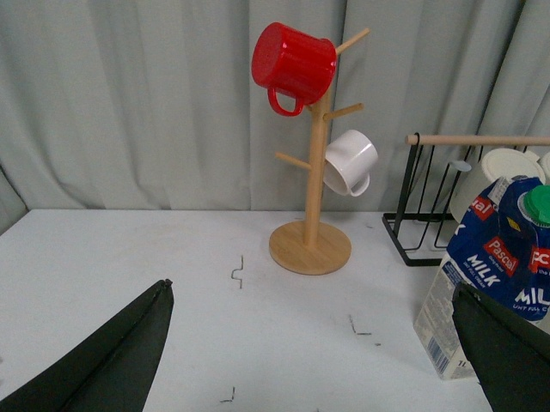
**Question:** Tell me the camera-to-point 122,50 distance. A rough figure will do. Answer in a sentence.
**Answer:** In camera coordinates, point 122,50 has a depth of 459 mm.

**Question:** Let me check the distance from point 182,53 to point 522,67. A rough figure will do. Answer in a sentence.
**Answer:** Going straight from point 182,53 to point 522,67 covers 466 mm.

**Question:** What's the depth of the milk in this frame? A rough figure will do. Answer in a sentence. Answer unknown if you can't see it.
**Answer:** From the lens, the milk is about 302 mm away.

